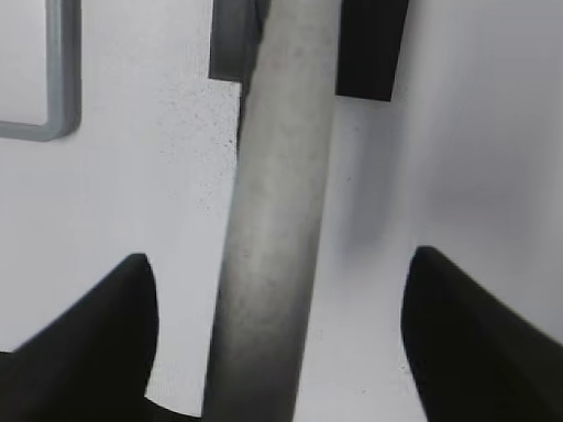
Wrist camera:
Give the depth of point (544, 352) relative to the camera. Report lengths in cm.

Roughly 8.1 cm from the viewpoint.

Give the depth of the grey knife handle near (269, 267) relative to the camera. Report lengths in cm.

Roughly 9.6 cm from the viewpoint.

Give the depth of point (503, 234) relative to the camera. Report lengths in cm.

Roughly 24.9 cm from the viewpoint.

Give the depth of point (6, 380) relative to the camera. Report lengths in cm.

Roughly 7.7 cm from the viewpoint.

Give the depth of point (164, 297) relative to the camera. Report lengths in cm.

Roughly 27.5 cm from the viewpoint.

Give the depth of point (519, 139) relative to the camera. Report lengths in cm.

Roughly 23.1 cm from the viewpoint.

